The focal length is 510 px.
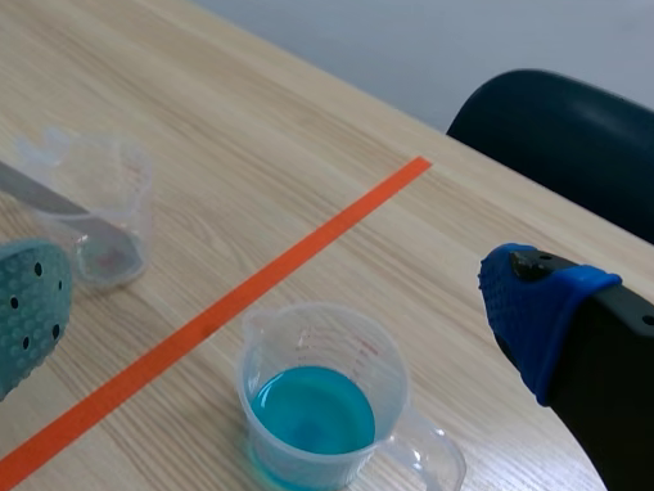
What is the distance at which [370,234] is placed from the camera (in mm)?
472

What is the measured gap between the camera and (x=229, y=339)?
0.372 m

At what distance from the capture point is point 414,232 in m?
0.482

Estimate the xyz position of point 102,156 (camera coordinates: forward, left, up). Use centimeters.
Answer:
(38.4, 17.3, 6.9)

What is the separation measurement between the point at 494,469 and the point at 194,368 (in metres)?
0.215

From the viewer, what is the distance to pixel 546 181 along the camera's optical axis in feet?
1.914

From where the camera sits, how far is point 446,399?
1.192ft

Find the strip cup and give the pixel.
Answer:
[99, 202]

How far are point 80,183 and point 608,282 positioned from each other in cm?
40.1

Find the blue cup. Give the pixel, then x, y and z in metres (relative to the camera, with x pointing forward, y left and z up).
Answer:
[321, 413], at (0.321, 0.003, -0.108)

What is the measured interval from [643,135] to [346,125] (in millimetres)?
322

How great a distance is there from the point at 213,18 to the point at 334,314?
61.0 centimetres

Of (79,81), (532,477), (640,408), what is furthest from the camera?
(79,81)

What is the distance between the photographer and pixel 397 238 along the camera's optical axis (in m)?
0.473

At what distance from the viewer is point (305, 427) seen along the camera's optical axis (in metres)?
0.313

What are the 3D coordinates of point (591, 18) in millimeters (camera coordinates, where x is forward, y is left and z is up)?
(991, -524, 449)

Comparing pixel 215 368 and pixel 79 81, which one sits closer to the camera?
pixel 215 368

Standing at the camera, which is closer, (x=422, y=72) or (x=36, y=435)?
(x=36, y=435)

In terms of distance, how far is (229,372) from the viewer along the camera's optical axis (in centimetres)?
35.4
